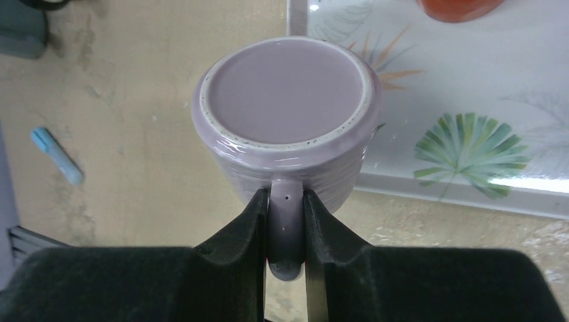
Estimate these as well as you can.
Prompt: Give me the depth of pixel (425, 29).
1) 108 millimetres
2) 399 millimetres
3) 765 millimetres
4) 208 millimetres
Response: 4

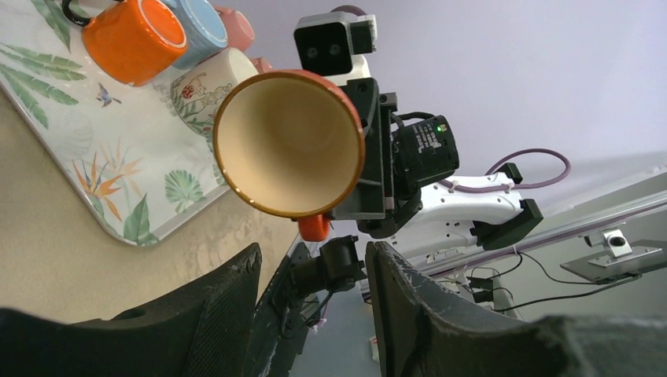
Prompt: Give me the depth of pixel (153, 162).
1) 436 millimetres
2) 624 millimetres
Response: 1

